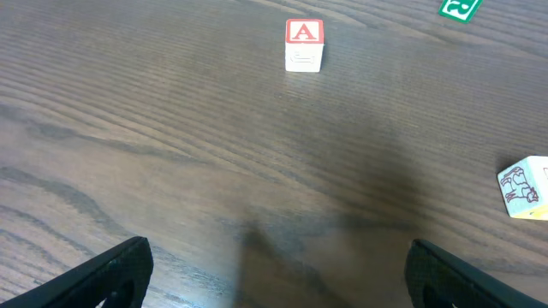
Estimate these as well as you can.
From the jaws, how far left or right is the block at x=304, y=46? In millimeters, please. right: 23 mm
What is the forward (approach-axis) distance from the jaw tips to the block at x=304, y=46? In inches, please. around 6.3 in
